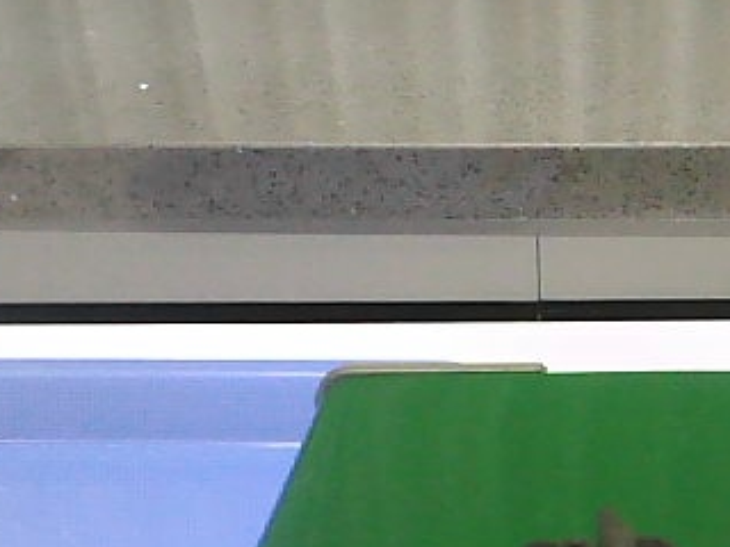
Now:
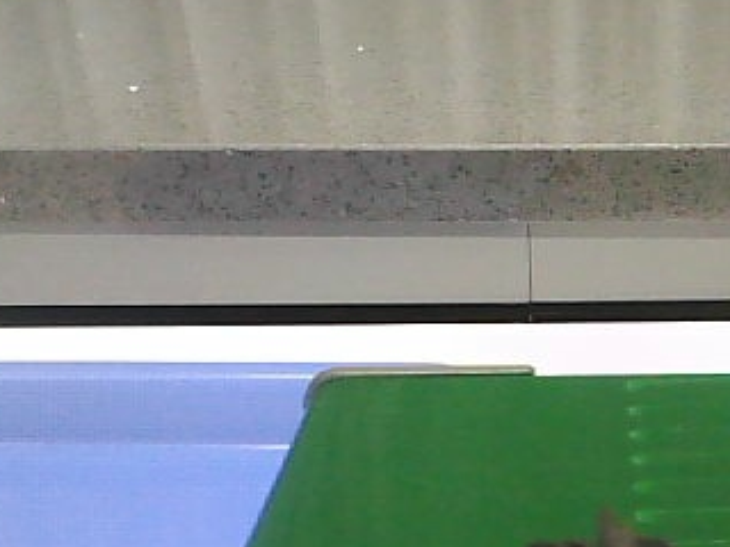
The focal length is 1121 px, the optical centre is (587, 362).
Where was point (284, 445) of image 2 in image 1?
[295, 443]
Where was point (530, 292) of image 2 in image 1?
[540, 291]
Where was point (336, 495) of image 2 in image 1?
[348, 492]
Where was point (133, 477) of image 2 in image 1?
[144, 474]
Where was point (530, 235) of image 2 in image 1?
[540, 234]
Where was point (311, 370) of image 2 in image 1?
[322, 368]
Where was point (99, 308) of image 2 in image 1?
[109, 306]
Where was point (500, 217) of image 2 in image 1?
[510, 215]
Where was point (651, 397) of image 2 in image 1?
[661, 395]
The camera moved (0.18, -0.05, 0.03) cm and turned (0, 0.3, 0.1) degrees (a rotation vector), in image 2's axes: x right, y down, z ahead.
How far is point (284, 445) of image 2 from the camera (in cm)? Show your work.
Match in image 1: (295, 443)
Lens distortion: small
With the camera's turn undone = (295, 443) rotated by (0, -0.3, -0.1) degrees = (289, 444)
Shift in x = 289 - 284 = 5 px, too small to triangulate
Depth ≈ 46.5 cm
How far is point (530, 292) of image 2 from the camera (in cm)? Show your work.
Match in image 1: (540, 291)
Lens distortion: small
With the camera's turn undone = (540, 291) rotated by (0, -0.3, -0.1) degrees = (534, 291)
Shift in x = 534 - 530 = 4 px, too small to triangulate
Depth ≈ 57.9 cm
